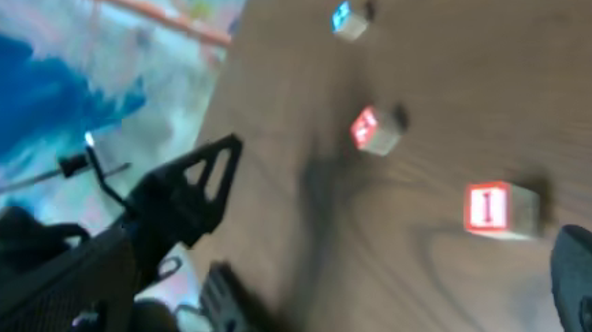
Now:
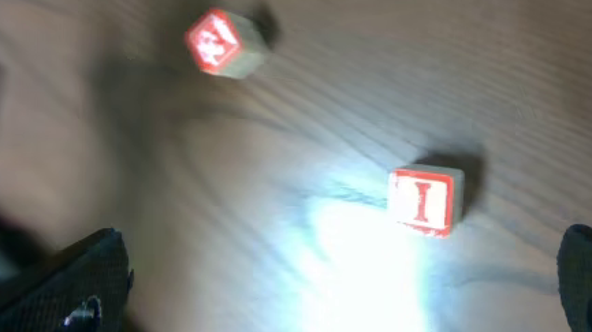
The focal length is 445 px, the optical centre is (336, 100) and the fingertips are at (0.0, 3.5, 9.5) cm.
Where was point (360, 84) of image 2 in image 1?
[459, 142]
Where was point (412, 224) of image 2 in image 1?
[481, 227]
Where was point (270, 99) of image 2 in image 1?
[403, 165]
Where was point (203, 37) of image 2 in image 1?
[359, 126]
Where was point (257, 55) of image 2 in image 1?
[395, 136]
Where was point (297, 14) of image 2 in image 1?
[419, 106]
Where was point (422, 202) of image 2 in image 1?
[487, 208]
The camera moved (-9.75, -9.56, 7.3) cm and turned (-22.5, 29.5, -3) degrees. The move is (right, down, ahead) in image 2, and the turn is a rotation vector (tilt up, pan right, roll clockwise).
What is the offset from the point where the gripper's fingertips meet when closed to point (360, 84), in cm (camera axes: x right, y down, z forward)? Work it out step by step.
In image 1: (459, 142)
Lens distortion: small
Corrected for the turn = (459, 142) rotated by (22.5, -29.5, 3) degrees = (224, -40)
Shift in x = 224 - 360 = -136 px
Pixels from centre = 224 - 336 = -112 px
Depth = (focal length * move right - pixels from centre * move ahead) / shift = (445 * (-9.75) - (-112) * 7.3) / (-136) = (-4338.75 - (-817.6)) / (-136) = -3521.15 / (-136) = 25.9 cm
Right of the camera = (x - centre x) * depth / focal length = (360 - 336) * 25.9 / 445 = 1.4 cm
Down from the camera = (y - centre y) * depth / focal length = (84 - 100) * 25.9 / 445 = -0.9 cm
Offset = (right, down, depth) - fingertips = (1.4, -0.9, 25.9) - (0.0, 3.5, 9.5) = (1.4, -4.4, 16.4) cm
Is that point where the fingertips would close? no
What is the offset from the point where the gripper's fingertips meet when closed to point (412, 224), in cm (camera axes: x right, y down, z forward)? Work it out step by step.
In image 1: (481, 227)
Lens distortion: small
Corrected for the turn = (481, 227) rotated by (22.5, -29.5, 3) degrees = (240, 45)
Shift in y = 45 - 224 = -179 px
Pixels from centre = 45 - 100 = -55 px
Depth = (focal length * move down - pixels from centre * move ahead) / shift = (445 * (-9.56) - (-55) * 7.3) / (-179) = (-4254.2 - (-401.5)) / (-179) = -3852.7 / (-179) = 21.5 cm
Right of the camera = (x - centre x) * depth / focal length = (412 - 336) * 21.5 / 445 = 3.7 cm
Down from the camera = (y - centre y) * depth / focal length = (224 - 100) * 21.5 / 445 = 6.0 cm
Offset = (right, down, depth) - fingertips = (3.7, 6.0, 21.5) - (0.0, 3.5, 9.5) = (3.7, 2.5, 12.0) cm
Is that point where the fingertips would close? no
